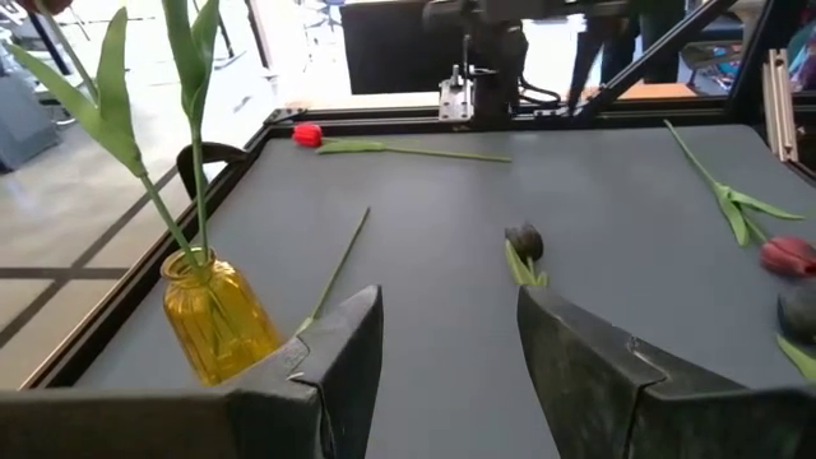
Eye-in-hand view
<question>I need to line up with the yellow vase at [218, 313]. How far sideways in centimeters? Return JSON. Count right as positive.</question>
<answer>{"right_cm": -14.4}</answer>
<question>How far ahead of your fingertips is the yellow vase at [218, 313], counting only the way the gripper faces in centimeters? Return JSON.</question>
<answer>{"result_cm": 15.1}</answer>
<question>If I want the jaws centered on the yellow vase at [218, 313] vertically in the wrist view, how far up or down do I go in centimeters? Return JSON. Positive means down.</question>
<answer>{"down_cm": 9.3}</answer>
